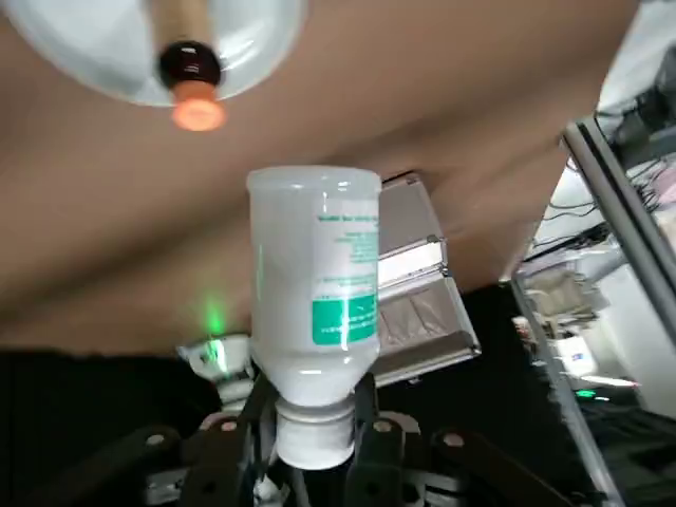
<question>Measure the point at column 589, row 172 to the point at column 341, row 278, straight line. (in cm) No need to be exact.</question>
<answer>approx 61 centimetres</answer>
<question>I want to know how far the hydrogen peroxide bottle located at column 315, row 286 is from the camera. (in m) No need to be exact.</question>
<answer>0.12 metres from the camera.</answer>
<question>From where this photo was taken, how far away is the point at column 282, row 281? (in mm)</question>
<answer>123 millimetres, roughly.</answer>
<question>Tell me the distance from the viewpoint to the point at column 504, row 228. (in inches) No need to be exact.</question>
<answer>40 inches, roughly.</answer>
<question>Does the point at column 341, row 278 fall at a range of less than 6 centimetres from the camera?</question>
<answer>nope</answer>
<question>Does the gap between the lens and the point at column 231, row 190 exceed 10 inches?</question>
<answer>yep</answer>
